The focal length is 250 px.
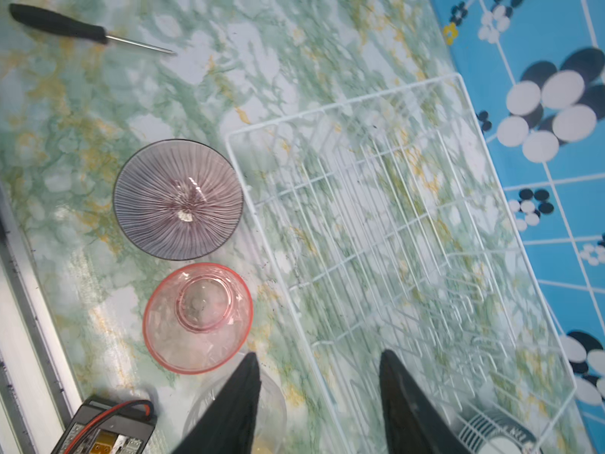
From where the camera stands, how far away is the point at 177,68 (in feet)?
1.067

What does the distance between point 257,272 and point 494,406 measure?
0.468m

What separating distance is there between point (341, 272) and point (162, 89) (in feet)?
1.049

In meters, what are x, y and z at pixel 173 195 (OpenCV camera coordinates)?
(-0.146, -0.034, 0.301)

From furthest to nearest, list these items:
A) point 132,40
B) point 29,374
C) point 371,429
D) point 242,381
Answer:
1. point 371,429
2. point 132,40
3. point 29,374
4. point 242,381

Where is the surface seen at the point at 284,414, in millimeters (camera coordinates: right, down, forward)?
(-20, 215, 317)

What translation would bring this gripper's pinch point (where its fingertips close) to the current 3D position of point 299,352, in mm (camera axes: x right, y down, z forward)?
(-8, 104, 237)

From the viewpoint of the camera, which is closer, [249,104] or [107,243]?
[107,243]

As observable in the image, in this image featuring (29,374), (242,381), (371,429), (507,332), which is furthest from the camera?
(507,332)

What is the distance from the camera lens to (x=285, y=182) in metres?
0.353

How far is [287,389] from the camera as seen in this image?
1.055 feet

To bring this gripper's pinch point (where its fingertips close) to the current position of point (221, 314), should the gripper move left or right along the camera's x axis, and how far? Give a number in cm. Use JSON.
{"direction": "left", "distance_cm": 10.0}

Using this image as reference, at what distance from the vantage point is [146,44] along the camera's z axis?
1.037 feet

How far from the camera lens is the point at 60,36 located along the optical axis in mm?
289

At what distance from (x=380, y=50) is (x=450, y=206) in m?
0.294

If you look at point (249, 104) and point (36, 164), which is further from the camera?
point (249, 104)

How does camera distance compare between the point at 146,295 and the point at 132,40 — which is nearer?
the point at 146,295

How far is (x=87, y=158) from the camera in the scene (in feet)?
0.938

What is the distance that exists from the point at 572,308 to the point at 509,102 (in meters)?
0.421

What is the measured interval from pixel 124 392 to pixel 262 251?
19.0 centimetres

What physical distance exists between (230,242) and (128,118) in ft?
0.577

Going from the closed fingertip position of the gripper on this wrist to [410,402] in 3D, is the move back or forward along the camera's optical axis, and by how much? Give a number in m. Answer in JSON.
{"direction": "back", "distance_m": 0.030}

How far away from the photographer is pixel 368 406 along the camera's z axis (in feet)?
1.157

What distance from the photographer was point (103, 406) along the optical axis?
0.254 metres

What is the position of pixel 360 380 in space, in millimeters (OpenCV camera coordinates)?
(82, 200, 354)

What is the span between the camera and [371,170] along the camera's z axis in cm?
40.2

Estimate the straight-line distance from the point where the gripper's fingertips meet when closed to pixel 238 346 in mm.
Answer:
152
